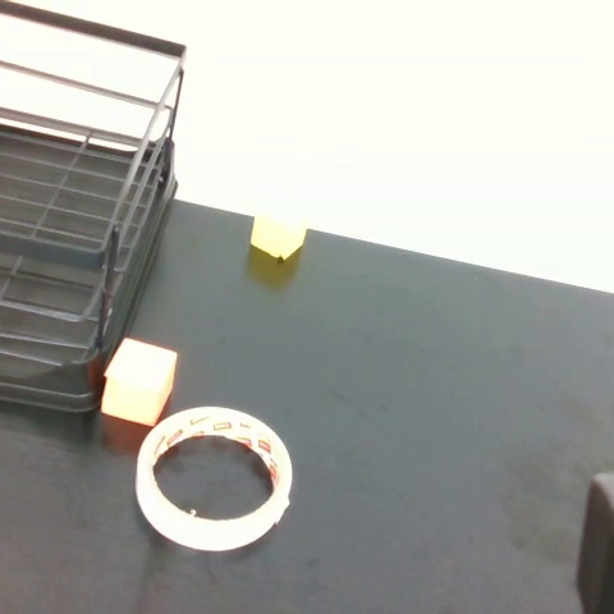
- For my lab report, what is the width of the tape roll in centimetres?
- Measured across, the tape roll comes to 9.4 centimeters.
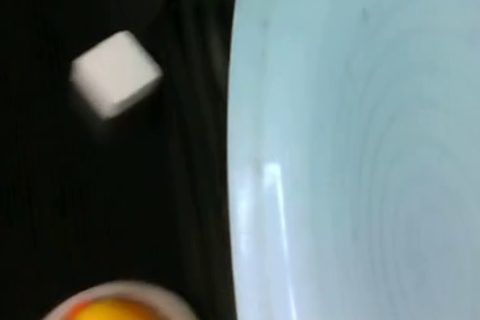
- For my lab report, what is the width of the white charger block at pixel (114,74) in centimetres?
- Measured across, the white charger block at pixel (114,74) comes to 4.5 centimeters.
